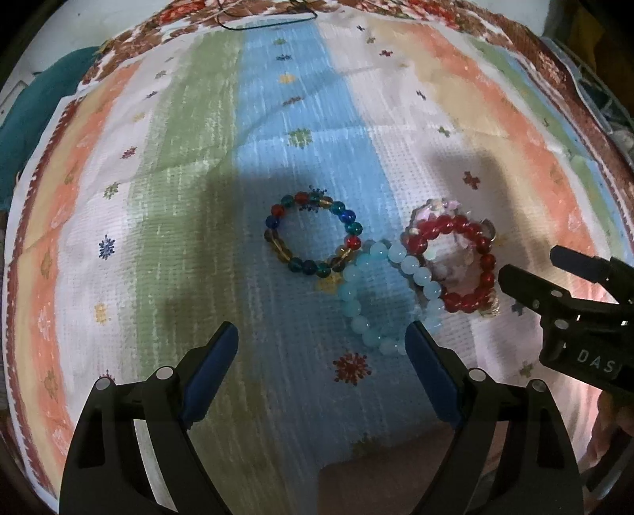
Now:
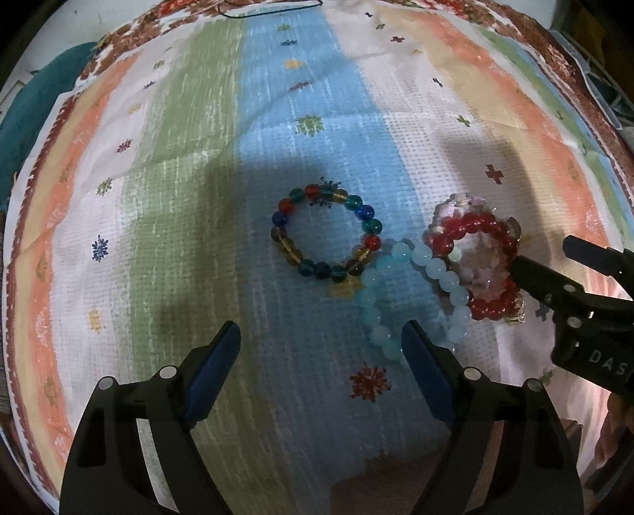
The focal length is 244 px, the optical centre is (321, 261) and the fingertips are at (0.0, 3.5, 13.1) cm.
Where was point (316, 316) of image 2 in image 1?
[304, 308]
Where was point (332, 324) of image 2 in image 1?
[318, 314]
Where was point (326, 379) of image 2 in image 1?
[312, 364]
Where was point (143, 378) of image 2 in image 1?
[144, 371]
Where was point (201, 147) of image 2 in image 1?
[202, 156]
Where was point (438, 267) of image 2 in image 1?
[411, 263]
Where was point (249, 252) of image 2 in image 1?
[246, 251]
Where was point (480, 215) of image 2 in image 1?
[454, 218]
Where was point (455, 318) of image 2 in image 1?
[430, 310]
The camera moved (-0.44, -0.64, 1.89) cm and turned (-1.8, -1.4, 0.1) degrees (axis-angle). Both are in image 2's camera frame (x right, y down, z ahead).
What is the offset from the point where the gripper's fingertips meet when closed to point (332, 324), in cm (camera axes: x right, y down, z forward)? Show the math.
In image 1: (318, 314)
Lens distortion: small
Without the rotation = (318, 314) rotated by (1.8, 1.4, -0.1) degrees = (324, 306)
Shift in y = 306 - 324 = -18 px
Pixels from centre = 306 - 261 = 45 px
Depth = (focal length * move down - pixels from centre * move ahead) / shift = (244 * (-0.64) - 45 * 1.89) / (-18) = (-156.16 - 85.05) / (-18) = -241.21 / (-18) = 13.4 cm
Right of the camera = (x - centre x) * depth / focal length = (332 - 321) * 13.4 / 244 = 0.6 cm
Down from the camera = (y - centre y) * depth / focal length = (324 - 261) * 13.4 / 244 = 3.5 cm
Offset = (right, down, depth) - fingertips = (0.6, 3.5, 13.4) - (0.0, 3.5, 13.1) = (0.6, 0.0, 0.3) cm
Between the fingers? yes
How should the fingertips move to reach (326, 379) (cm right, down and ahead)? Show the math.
In image 1: (312, 364)
Lens distortion: too large to triangulate
Estimated depth: about 12.0 cm
Right of the camera: about 0.3 cm
Down from the camera: about 6.3 cm
Offset = (right, down, depth) - fingertips = (0.3, 6.3, 12.0) - (0.0, 3.5, 13.1) = (0.3, 2.8, -1.1) cm
Between the fingers? no
